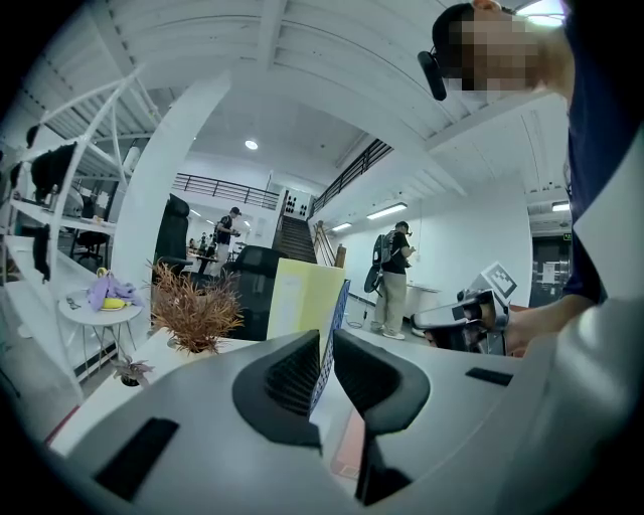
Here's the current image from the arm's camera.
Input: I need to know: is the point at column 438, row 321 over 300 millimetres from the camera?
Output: no
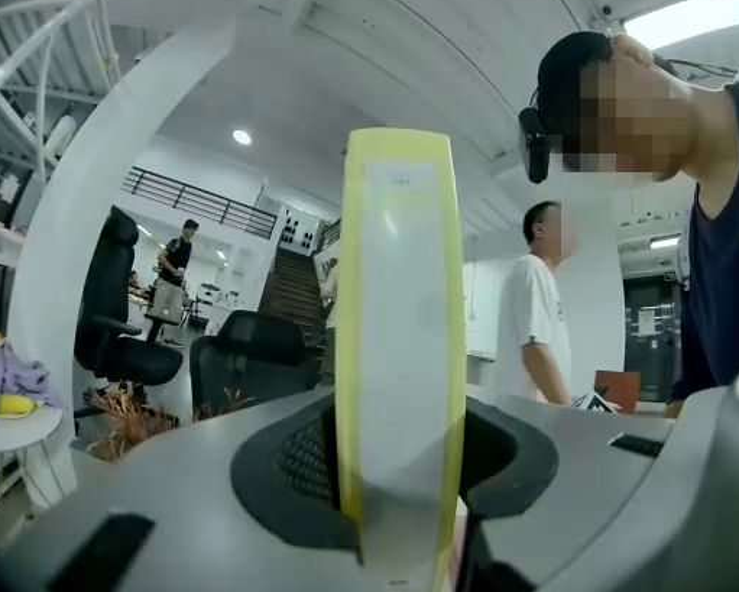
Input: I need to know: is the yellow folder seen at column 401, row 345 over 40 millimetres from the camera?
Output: yes
